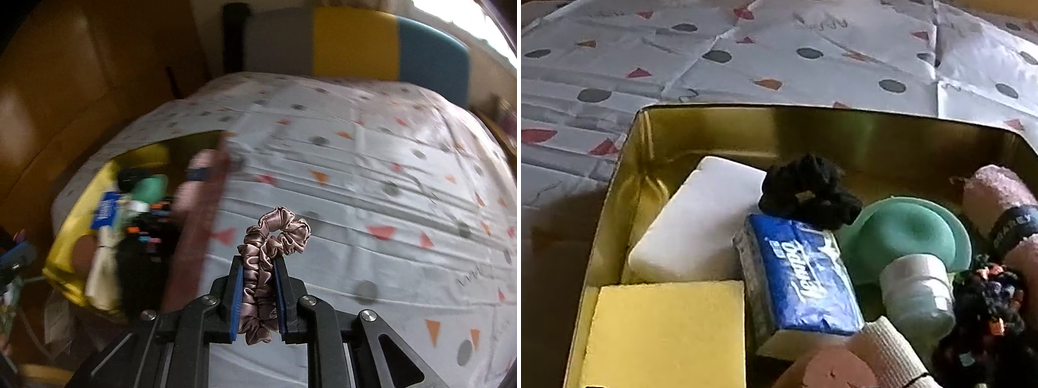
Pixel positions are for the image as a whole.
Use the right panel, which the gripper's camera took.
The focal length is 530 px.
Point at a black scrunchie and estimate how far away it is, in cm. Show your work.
Pixel: (809, 190)
Endpoints: (765, 176), (862, 206)
Apparent span = √((862 - 765)² + (206 - 176)²) = 102 px
True span ≈ 5.6 cm
Depth = focal length × true span / apparent span = 530 × 5.6 / 102 = 29.1 cm
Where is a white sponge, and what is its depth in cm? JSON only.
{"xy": [702, 229], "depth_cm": 29.1}
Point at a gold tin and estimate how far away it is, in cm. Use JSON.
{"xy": [830, 138], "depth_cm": 35.2}
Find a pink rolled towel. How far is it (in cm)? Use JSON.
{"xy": [1037, 250], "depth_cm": 26.6}
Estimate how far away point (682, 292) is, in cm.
24.2
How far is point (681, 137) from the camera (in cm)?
35.1
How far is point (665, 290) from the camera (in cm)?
24.3
